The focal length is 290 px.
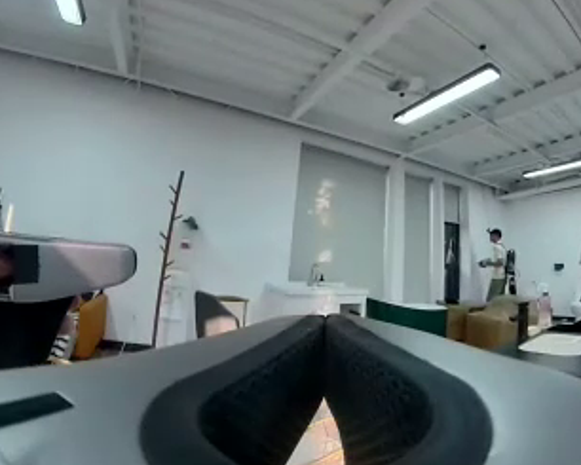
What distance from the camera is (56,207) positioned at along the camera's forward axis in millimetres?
2532

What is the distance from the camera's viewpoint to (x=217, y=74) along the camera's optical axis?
2.878 metres

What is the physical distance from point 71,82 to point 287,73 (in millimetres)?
2441

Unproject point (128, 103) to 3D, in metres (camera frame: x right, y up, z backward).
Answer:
(-1.832, 1.351, -2.806)

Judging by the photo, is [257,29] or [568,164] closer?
[257,29]

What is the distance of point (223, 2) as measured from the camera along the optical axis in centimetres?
182.8

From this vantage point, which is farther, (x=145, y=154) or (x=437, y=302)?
(x=437, y=302)

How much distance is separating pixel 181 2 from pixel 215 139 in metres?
1.536

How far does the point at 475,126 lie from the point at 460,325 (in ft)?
8.764

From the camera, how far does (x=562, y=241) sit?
12.322 feet

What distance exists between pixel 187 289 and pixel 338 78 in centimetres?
245.4

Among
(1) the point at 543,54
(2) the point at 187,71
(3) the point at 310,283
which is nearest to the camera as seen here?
(1) the point at 543,54

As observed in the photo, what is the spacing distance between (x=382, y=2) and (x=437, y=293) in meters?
4.156

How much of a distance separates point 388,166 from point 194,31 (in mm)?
3226

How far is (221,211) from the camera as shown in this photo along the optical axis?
3.147 m

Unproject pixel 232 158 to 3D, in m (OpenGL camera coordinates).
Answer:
(-0.676, 0.835, -3.230)

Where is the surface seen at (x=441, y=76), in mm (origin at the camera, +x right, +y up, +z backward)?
(1500, 1524, -2362)

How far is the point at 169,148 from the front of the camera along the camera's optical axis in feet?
9.754

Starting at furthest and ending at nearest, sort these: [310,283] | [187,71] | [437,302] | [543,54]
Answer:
[437,302] > [310,283] > [187,71] > [543,54]

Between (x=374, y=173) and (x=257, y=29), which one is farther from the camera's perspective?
(x=374, y=173)

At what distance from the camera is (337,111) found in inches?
134.68

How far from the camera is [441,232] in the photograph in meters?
4.333

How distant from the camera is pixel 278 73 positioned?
2741 mm
